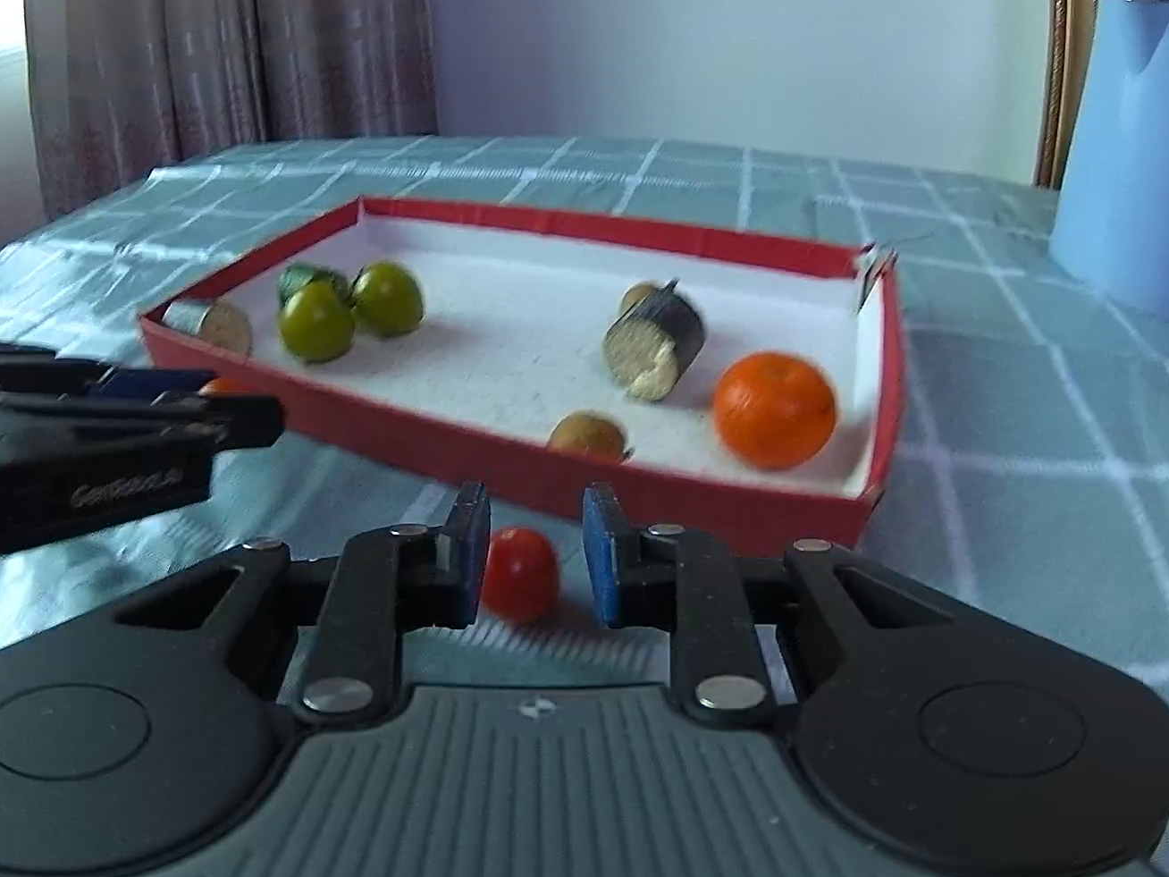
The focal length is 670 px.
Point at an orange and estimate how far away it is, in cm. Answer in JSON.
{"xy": [773, 406], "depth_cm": 21.2}
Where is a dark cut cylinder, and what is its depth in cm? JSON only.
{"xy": [649, 349], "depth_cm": 25.8}
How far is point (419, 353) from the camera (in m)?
0.303
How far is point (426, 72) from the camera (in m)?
1.395
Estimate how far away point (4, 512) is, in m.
0.091
